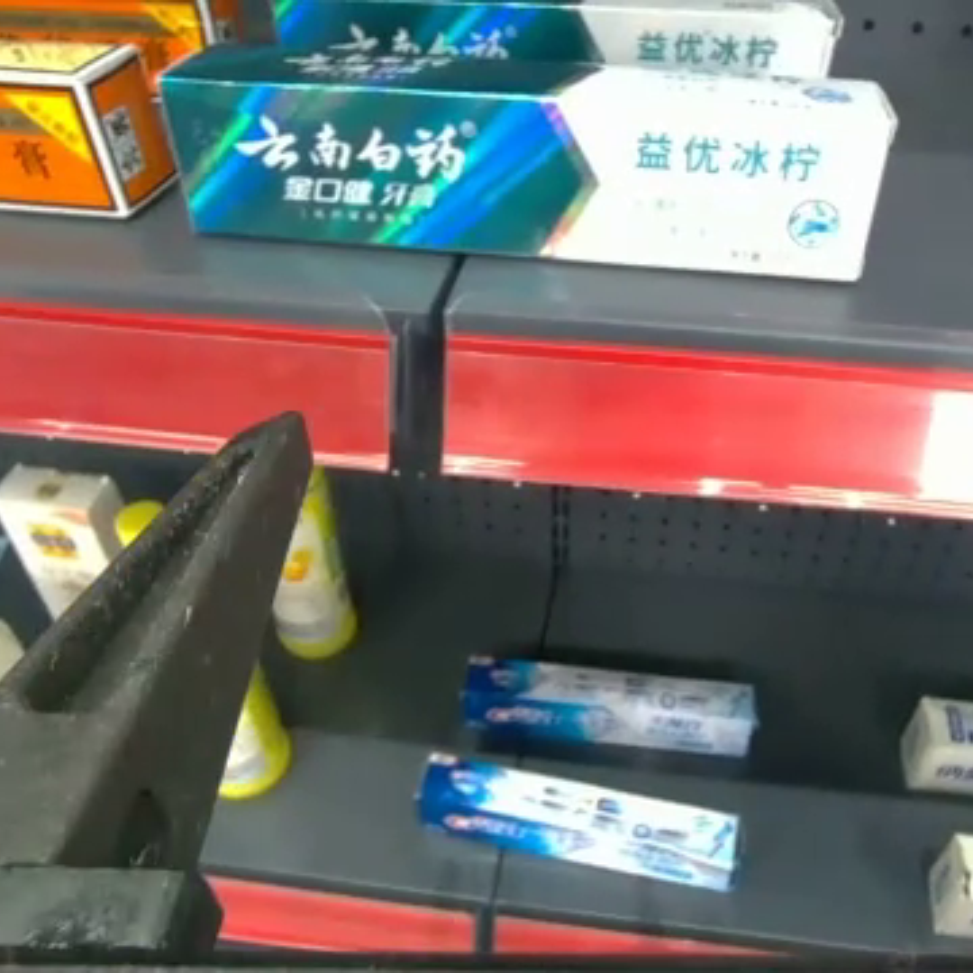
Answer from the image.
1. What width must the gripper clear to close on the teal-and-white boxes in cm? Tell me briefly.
5.8 cm or so.
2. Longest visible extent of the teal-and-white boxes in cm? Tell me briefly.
It comes to about 21.3 cm.
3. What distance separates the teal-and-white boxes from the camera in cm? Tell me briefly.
26.0 cm or so.
